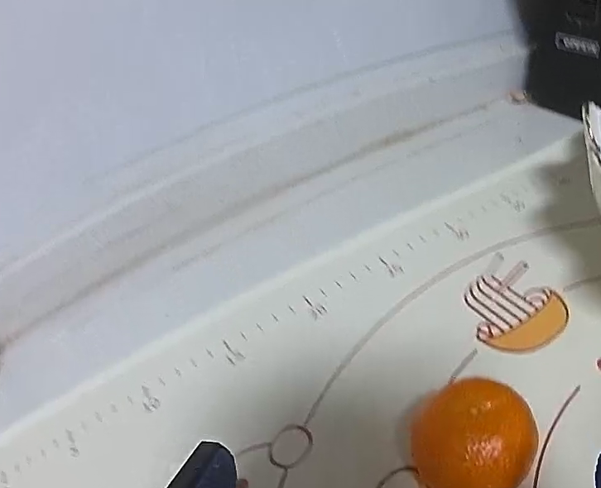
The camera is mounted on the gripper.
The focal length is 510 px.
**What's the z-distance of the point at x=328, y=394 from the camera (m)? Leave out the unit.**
0.218

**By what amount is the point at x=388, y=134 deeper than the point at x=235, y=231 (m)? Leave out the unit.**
0.056

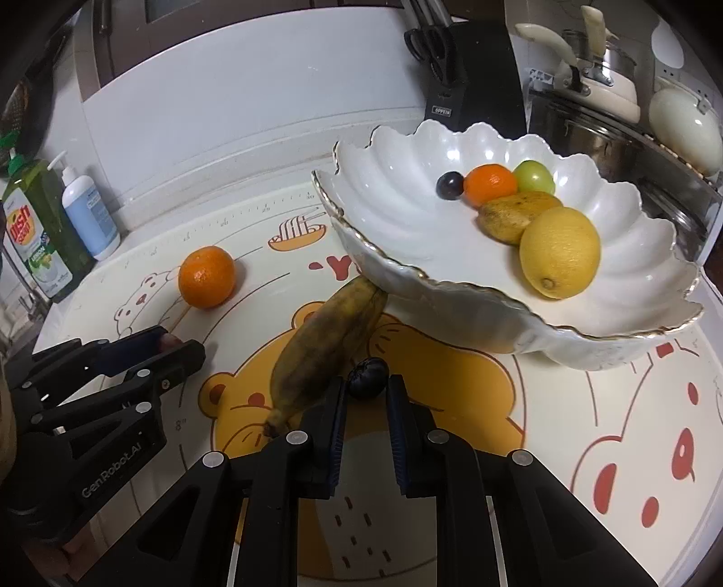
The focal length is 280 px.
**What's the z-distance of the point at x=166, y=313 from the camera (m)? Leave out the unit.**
0.185

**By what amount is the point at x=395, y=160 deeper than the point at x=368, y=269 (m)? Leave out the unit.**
0.108

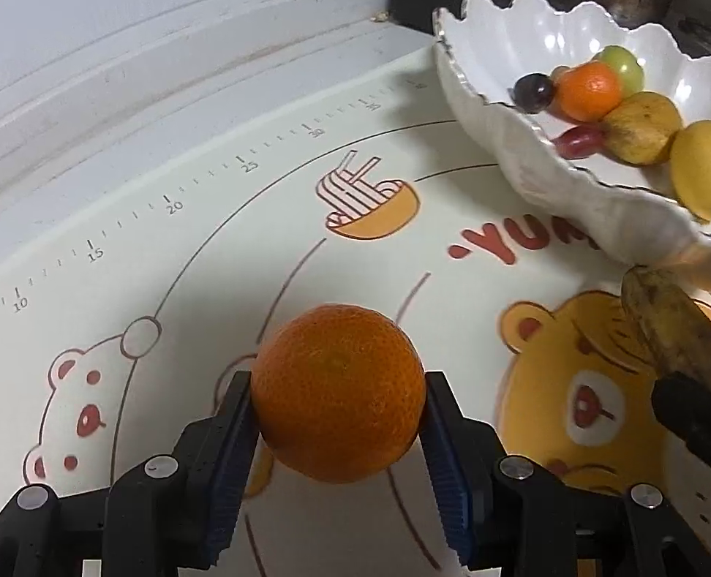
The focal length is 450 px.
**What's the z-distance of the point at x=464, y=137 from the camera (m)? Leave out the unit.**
0.263

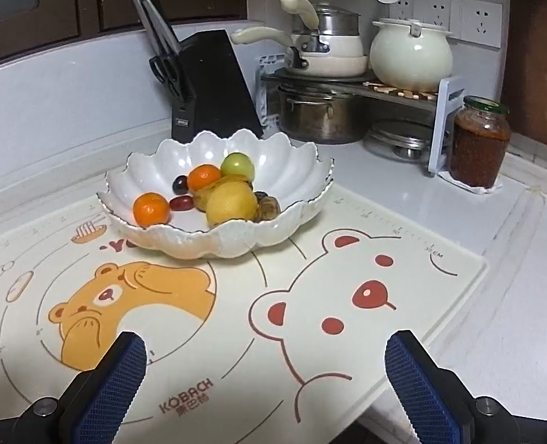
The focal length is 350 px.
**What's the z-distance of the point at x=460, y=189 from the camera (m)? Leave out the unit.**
0.519

